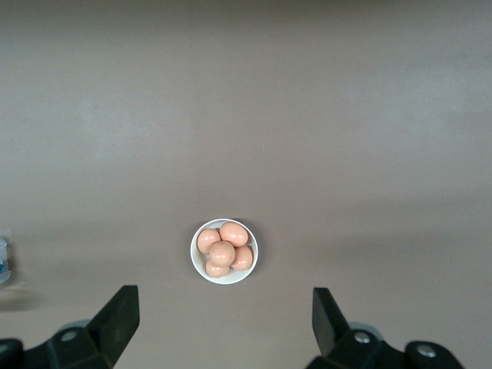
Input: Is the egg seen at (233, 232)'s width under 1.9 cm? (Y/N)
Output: N
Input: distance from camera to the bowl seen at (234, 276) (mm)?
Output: 531 mm
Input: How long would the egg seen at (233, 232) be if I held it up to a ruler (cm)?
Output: 5.2 cm
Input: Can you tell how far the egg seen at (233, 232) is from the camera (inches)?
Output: 20.1 in
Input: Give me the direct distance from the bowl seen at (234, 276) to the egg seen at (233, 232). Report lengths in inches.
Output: 3.3 in
